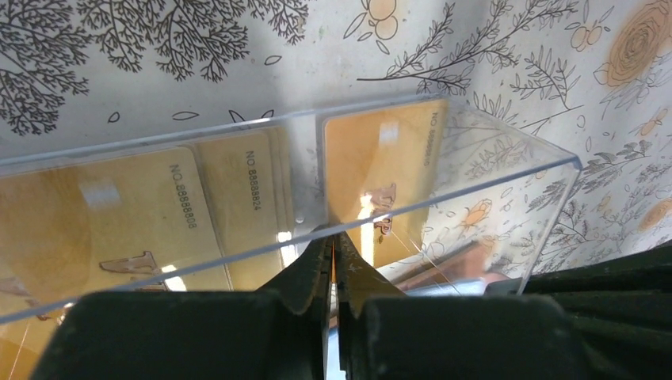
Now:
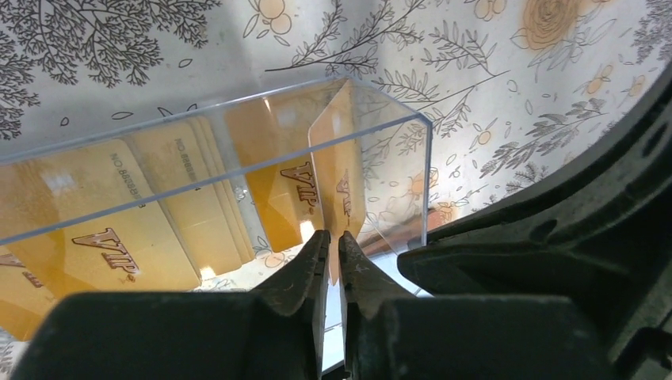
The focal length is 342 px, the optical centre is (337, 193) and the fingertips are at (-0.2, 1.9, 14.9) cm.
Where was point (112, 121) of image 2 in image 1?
[171, 122]
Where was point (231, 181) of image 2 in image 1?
[294, 204]
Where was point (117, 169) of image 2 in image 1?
[175, 184]
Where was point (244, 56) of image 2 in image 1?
[339, 60]
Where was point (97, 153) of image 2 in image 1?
[150, 160]
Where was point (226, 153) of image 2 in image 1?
[296, 173]
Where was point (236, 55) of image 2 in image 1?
[330, 58]
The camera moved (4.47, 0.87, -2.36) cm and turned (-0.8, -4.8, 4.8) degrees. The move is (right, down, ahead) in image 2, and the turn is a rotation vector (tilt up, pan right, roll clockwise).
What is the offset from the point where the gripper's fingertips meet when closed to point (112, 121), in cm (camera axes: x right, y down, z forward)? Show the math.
Same point in image 1: (171, 122)
Lens distortion: small
Without the rotation = (171, 122) rotated by (0.8, 4.8, -4.8) degrees = (199, 132)
Parallax in x = 199 - 112 = 87 px
Pixels from centre = 199 - 337 = -138 px
Depth = (focal length × move right - pixels from centre × move ahead) / parallax = (342 × 4.47 - (-138) × (-2.36)) / 87 = (1528.74 - 325.68) / 87 = 1203.06 / 87 = 13.8 cm
Right of the camera ≈ -9.2 cm
Down from the camera ≈ -3.0 cm
Offset = (right, down, depth) - fingertips = (-9.2, -3.0, 13.8) - (-0.2, 1.9, 14.9) = (-9.0, -4.9, -1.1) cm
If I closed now, would that point be between the fingertips? no
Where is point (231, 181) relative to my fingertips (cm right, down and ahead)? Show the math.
Same point in image 1: (294, 204)
Lens distortion: small
Without the rotation = (294, 204) rotated by (0.8, 4.8, -4.8) degrees = (324, 202)
Parallax in x = 324 - 231 = 93 px
Pixels from centre = 324 - 337 = -13 px
Depth = (focal length × move right - pixels from centre × move ahead) / parallax = (342 × 4.47 - (-13) × (-2.36)) / 93 = (1528.74 - 30.68) / 93 = 1498.06 / 93 = 16.1 cm
Right of the camera = (x - centre x) × depth / focal length = (231 - 337) × 16.1 / 342 = -5.0 cm
Down from the camera = (y - centre y) × depth / focal length = (181 - 193) × 16.1 / 342 = -0.6 cm
Offset = (right, down, depth) - fingertips = (-5.0, -0.6, 16.1) - (-0.2, 1.9, 14.9) = (-4.8, -2.5, 1.2) cm
If I closed now, would that point be between the fingertips? no
